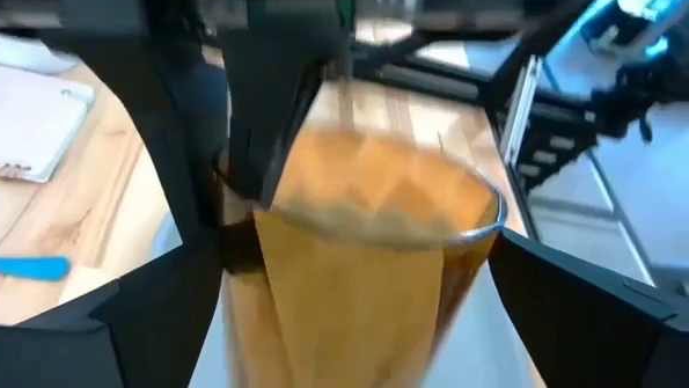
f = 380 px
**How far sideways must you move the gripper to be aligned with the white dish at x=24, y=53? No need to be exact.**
320 mm left.

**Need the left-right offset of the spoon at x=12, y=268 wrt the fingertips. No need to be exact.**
256 mm left.

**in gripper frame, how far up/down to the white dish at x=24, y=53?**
50 mm up.

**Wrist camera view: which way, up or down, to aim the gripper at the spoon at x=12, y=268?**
Down.

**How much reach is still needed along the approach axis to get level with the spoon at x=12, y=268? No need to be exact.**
156 mm.

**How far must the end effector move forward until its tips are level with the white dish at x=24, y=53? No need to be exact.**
310 mm.

